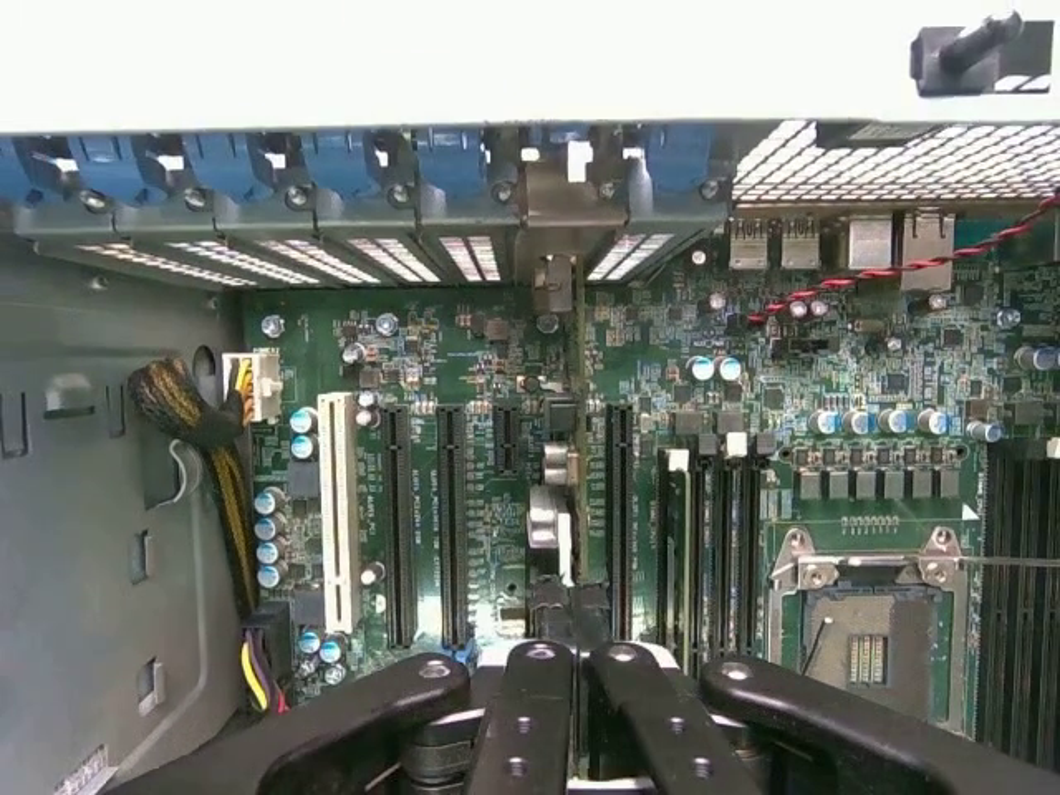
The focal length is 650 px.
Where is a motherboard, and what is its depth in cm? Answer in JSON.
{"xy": [767, 481], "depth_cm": 24.4}
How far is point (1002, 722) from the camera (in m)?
0.249
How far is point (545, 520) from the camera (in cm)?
17.9
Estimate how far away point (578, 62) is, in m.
0.087
